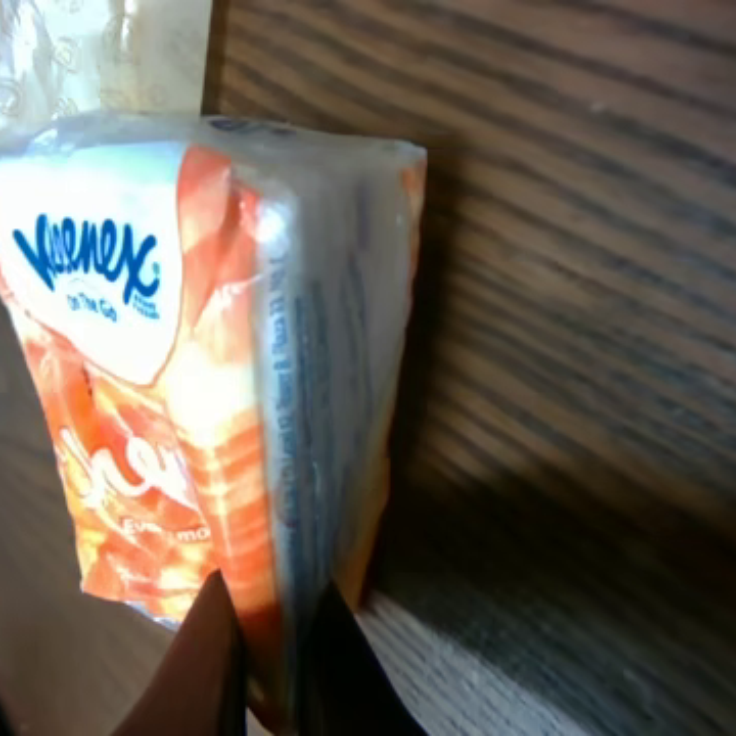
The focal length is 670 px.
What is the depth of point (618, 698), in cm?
7.8
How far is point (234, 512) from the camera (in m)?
0.068
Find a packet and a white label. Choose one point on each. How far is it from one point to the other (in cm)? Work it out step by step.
Packet: pixel (199, 244), depth ~ 6.0 cm
White label: pixel (84, 203), depth ~ 6.7 cm
Offset in the image plane ~ 1.4 cm
Depth offset = 6.7 - 6.0 = 0.7 cm
Distance = sqrt(offset in the image plane**2 + depth offset**2) = sqrt(1.4**2 + 0.7**2) = 1.6 cm
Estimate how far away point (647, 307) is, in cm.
6.5
